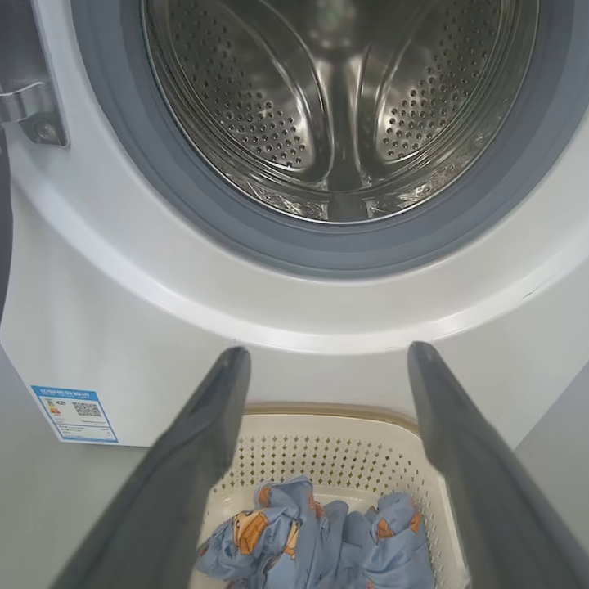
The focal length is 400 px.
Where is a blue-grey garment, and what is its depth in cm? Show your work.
Location: (294, 545)
Endpoints: (213, 532), (424, 532)
Span in the image = 424 - 213 = 211 px
True span ~ 19.2 cm
Depth = focal length * true span / span in the image = 400 * 19.2 / 211 = 36.4 cm
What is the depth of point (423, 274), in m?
0.344
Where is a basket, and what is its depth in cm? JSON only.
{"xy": [356, 451], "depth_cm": 45.5}
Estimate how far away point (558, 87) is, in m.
0.250
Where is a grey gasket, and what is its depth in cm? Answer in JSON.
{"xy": [381, 248], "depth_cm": 32.6}
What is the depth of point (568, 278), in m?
0.328
